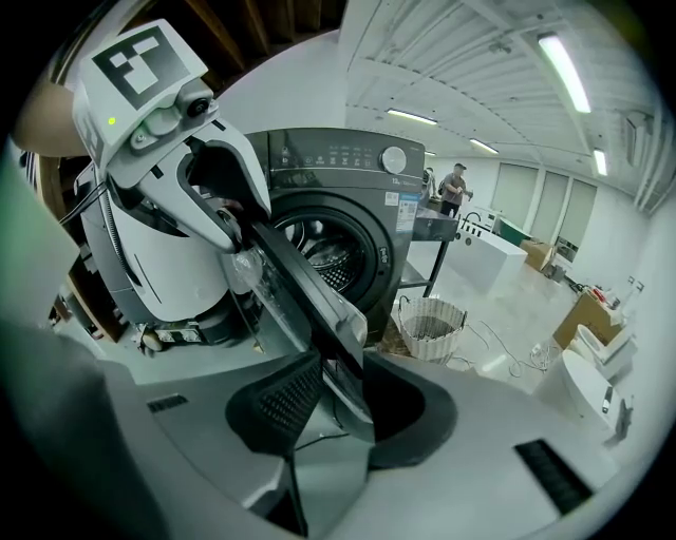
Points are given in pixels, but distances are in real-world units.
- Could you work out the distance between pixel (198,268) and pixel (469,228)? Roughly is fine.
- 302 cm
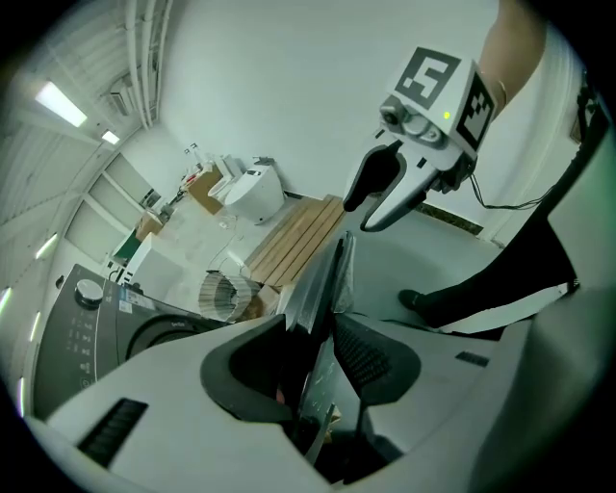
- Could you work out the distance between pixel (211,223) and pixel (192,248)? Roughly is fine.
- 56 cm
